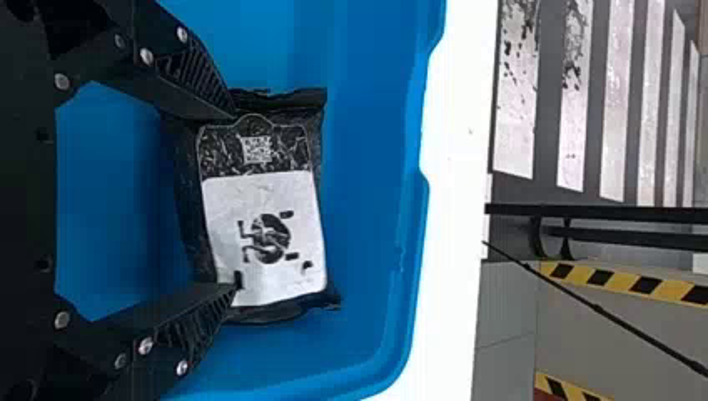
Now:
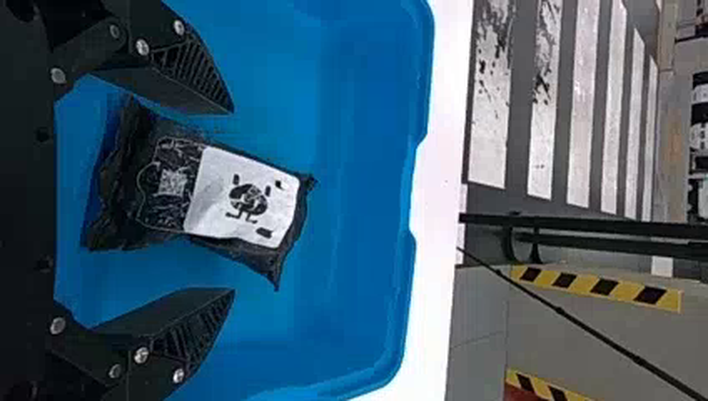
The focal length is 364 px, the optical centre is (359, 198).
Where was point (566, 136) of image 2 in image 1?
[599, 124]
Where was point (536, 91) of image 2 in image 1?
[566, 75]
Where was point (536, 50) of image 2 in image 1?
[567, 32]
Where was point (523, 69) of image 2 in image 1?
[552, 52]
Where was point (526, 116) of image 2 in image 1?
[556, 102]
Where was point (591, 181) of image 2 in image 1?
[627, 173]
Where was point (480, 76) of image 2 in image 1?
[505, 57]
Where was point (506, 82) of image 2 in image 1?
[534, 65]
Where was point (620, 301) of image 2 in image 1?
[664, 301]
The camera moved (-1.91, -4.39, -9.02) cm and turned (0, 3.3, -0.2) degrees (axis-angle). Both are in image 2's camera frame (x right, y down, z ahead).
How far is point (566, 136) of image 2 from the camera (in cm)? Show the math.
In image 1: (599, 124)
Lens distortion: small
Without the rotation = (599, 124) rotated by (0, -3.3, 0.2) degrees = (570, 127)
Disparity in y = 127 - 136 = -9 px, too small to triangulate
Depth ≈ 284.3 cm
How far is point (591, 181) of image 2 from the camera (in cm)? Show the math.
In image 1: (627, 173)
Lens distortion: small
Without the rotation = (627, 173) rotated by (0, -3.3, 0.2) degrees = (596, 175)
Disparity in y = 175 - 181 = -6 px, too small to triangulate
Depth ≈ 330.1 cm
